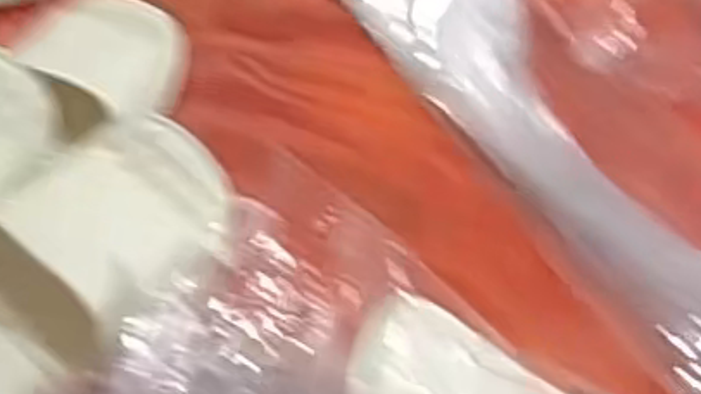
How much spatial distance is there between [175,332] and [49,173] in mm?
172

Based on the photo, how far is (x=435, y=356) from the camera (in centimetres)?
51.1

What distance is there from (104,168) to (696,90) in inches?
15.44

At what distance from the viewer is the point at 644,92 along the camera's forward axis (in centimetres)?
71.0

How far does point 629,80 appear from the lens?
2.353 feet

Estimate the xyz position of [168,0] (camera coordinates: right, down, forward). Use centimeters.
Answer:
(-13.6, -14.6, 76.0)

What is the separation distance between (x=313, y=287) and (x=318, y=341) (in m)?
0.026

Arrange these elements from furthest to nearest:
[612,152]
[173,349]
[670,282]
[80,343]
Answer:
[612,152] > [670,282] > [80,343] > [173,349]

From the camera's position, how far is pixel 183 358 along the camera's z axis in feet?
1.575

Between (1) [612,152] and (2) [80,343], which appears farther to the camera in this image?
(1) [612,152]

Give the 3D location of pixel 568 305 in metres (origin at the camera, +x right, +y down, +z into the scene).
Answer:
(0.133, 0.066, 0.638)

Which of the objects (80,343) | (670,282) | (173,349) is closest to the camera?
(173,349)

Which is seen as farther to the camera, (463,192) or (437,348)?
(463,192)

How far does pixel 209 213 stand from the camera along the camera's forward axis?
628 millimetres

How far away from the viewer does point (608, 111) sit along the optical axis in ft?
2.336

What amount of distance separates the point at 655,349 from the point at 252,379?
0.839 ft

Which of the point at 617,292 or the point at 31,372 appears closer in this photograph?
the point at 31,372

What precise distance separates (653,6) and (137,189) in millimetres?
396

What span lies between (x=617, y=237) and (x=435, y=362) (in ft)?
0.667

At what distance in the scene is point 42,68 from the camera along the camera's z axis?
2.088 ft

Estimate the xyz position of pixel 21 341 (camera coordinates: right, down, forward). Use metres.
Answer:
(-0.185, 0.081, 0.568)

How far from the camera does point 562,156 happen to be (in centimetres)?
68.9

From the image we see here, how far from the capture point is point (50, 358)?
22.38 inches
